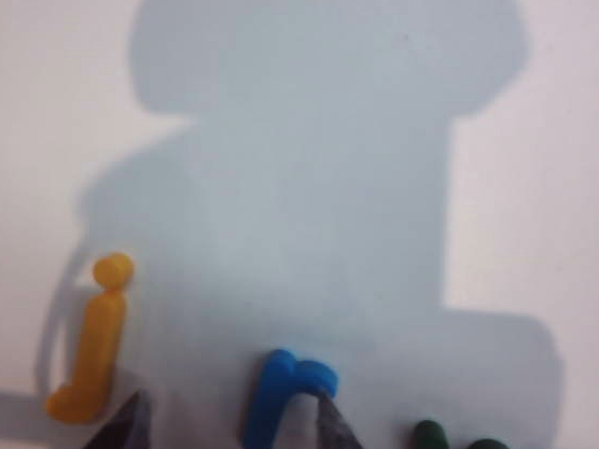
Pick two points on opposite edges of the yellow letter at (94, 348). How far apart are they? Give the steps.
Actual span ≈ 4.1 cm
Opposite edges: (69, 423), (127, 257)
Apparent span = √((127 − 69)² + (423 − 257)²) = 176 px
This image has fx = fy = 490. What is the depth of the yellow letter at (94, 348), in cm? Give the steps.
Distance from the camera = focal length × actual span ÷ apparent span = 490 × 4.1 ÷ 176 = 11.4 cm
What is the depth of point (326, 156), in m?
0.104
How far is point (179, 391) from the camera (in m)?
0.114
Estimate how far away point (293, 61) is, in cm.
10.3
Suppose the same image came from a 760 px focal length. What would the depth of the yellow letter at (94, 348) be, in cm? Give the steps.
Distance from the camera = focal length × actual span ÷ apparent span = 760 × 4.1 ÷ 176 = 17.7 cm
